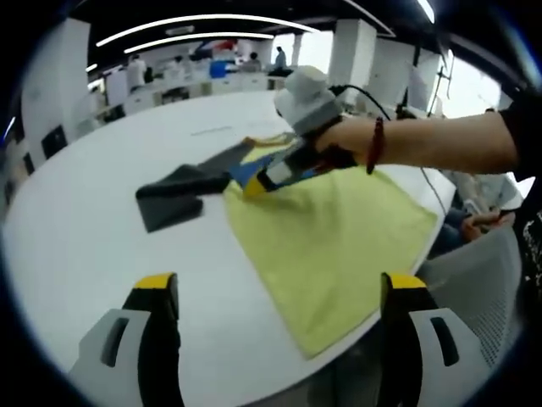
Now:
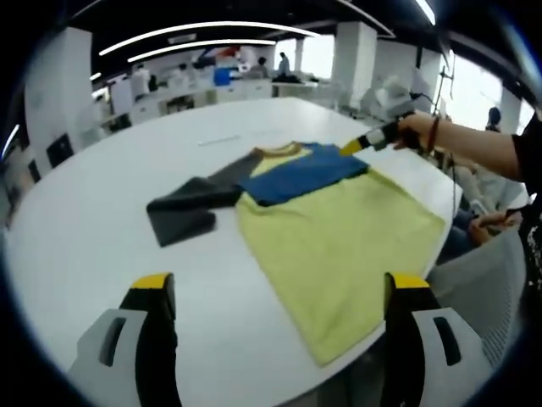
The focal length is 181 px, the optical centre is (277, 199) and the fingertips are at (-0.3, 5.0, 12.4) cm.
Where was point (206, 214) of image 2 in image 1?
[193, 200]
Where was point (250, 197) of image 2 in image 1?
[238, 185]
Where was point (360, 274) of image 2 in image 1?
[349, 267]
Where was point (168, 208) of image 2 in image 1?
[157, 194]
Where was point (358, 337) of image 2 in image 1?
[347, 329]
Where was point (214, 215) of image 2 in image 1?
[202, 202]
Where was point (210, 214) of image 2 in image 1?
[198, 200]
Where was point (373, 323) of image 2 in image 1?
[361, 316]
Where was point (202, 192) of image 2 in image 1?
[192, 178]
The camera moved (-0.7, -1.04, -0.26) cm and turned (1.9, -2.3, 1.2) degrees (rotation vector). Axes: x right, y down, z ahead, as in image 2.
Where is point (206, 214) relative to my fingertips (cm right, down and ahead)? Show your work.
Match in image 1: (193, 200)
Lens distortion: small
Without the rotation = (193, 200) rotated by (-1.9, 2.3, -1.2) degrees = (202, 208)
Parallax in y = 208 - 214 = -6 px, too small to triangulate
Depth ~ 26.0 cm
Right of the camera ~ -10.9 cm
Down from the camera ~ 2.2 cm
Offset = (right, down, depth) - fingertips = (-10.9, 2.2, 26.0) - (-0.3, 5.0, 12.4) = (-10.6, -2.8, 13.6) cm
Between the fingers? no
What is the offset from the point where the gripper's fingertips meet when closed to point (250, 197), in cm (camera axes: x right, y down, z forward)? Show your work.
Match in image 1: (238, 185)
Lens distortion: small
Without the rotation = (238, 185) rotated by (-1.9, 2.3, -1.2) degrees = (245, 192)
Parallax in x = 245 - 250 = -5 px, too small to triangulate
Depth ~ 29.5 cm
Right of the camera = (x - centre x) * depth / focal length = (250 - 277) * 29.5 / 181 = -4.4 cm
Down from the camera = (y - centre y) * depth / focal length = (197 - 199) * 29.5 / 181 = -0.3 cm
Offset = (right, down, depth) - fingertips = (-4.4, -0.3, 29.5) - (-0.3, 5.0, 12.4) = (-4.1, -5.3, 17.1) cm
Between the fingers? no
